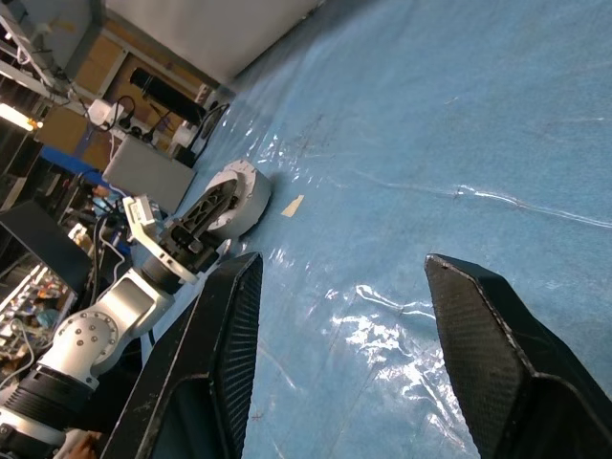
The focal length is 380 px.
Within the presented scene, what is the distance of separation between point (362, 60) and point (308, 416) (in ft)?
1.12

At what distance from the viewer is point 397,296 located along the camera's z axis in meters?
0.20

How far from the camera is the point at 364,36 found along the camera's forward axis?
1.389 feet

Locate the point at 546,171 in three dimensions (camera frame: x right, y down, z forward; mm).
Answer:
(111, -28, 168)

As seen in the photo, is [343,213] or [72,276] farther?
[72,276]

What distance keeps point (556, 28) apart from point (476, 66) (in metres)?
0.05

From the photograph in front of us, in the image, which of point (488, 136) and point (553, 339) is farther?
point (488, 136)

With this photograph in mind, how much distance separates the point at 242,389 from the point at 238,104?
0.87 m

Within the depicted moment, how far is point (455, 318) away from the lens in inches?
3.41

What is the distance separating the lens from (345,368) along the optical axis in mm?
212

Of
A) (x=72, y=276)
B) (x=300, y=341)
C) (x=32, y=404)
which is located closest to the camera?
(x=300, y=341)

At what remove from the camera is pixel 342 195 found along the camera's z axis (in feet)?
0.99

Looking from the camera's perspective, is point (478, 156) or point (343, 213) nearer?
point (478, 156)

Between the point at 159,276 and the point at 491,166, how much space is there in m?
0.34

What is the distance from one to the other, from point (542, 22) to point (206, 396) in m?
0.26

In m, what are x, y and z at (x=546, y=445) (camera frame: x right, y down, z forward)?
(0.040, 0.035, 0.061)

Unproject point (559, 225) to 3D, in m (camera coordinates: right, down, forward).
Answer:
(0.106, -0.003, 0.153)

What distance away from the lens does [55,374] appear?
1.096 feet

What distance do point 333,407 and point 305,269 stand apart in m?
0.11

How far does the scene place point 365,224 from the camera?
0.853ft

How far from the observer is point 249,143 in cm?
62.8

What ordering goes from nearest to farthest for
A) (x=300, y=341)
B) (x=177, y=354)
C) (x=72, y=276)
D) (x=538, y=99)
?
1. (x=177, y=354)
2. (x=538, y=99)
3. (x=300, y=341)
4. (x=72, y=276)

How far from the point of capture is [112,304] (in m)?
0.39
